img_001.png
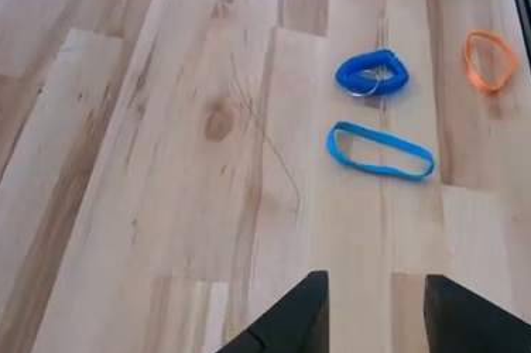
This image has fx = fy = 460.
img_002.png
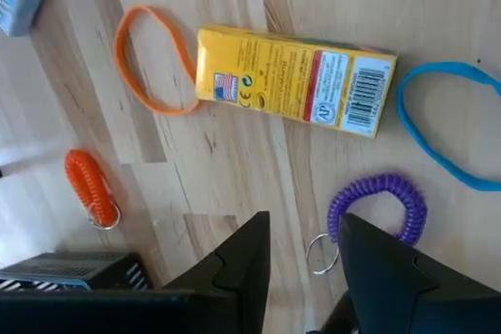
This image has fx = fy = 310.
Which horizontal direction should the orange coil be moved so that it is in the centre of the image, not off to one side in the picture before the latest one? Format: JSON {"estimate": "left"}
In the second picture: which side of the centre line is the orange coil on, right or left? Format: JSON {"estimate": "left"}
